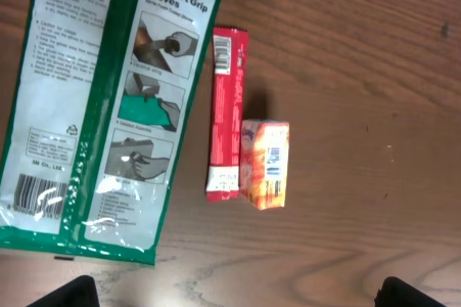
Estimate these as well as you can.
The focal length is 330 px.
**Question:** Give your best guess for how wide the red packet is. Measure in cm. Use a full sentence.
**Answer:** The red packet is roughly 3.0 centimetres across.

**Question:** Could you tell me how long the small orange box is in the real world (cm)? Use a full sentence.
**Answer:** From one end to the other, the small orange box is roughly 7.5 centimetres.

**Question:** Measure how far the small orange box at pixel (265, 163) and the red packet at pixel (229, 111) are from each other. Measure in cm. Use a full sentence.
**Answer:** The red packet lies at a distance from the small orange box of about 6.2 centimetres.

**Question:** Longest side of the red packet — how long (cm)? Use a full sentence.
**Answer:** Along its longest axis, the red packet measures 15.7 centimetres.

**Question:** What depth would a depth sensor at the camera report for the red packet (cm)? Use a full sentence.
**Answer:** The z-distance from the camera to the red packet is 30.3 centimetres.

